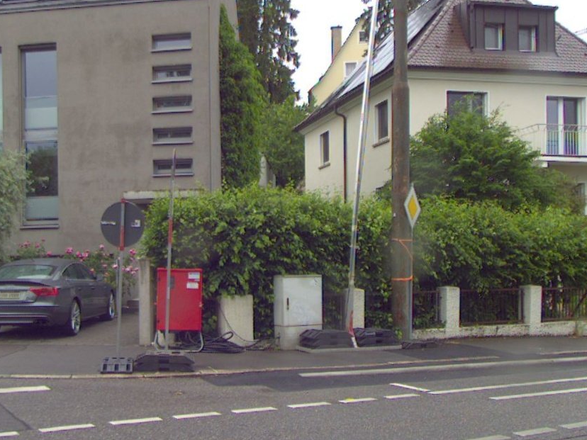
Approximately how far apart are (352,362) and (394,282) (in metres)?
3.46

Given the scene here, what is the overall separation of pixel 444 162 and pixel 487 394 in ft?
40.4

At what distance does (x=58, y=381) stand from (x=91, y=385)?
576 millimetres

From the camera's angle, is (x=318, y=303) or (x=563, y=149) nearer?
(x=318, y=303)

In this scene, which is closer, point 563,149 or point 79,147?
point 79,147

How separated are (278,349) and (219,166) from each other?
10.6 metres

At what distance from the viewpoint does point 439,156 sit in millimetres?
20522

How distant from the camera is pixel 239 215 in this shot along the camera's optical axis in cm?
1197

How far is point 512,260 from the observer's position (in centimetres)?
1559

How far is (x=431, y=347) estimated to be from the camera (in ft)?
40.6

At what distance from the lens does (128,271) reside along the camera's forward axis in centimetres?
1699

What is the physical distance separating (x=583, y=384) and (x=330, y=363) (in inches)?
126

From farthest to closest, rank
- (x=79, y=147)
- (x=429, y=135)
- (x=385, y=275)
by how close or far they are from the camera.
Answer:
(x=429, y=135) > (x=79, y=147) > (x=385, y=275)

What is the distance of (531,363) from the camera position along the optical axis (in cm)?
1145

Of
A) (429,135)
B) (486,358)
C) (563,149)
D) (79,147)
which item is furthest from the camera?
(563,149)

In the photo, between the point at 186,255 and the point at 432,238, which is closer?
the point at 186,255

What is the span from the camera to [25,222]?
18990 millimetres

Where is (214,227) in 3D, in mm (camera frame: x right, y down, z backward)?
(-1324, 117, -11535)

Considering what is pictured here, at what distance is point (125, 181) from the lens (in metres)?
18.8

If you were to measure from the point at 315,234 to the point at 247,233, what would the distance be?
1.40 m

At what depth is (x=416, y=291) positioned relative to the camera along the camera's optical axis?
563 inches

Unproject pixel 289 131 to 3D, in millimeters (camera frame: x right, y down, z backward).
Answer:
(-360, -4936, -41612)

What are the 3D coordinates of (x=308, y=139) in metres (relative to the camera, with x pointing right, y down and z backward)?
(0.59, -3.63, -33.67)
